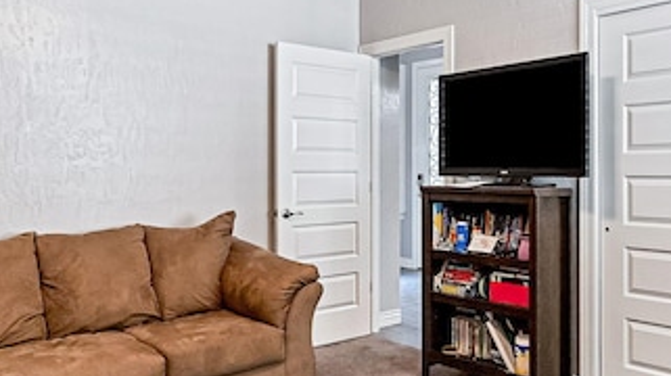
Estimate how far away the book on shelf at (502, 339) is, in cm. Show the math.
Endpoints: (488, 313), (515, 372)
Actual span: about 34.7 cm
Apparent span = sqrt((515 - 488)^2 + (372 - 313)^2) = 65 px
Focal length: about 660 px
Distance = focal length * actual span / apparent span = 660 * 34.7 / 65 = 352.3 cm
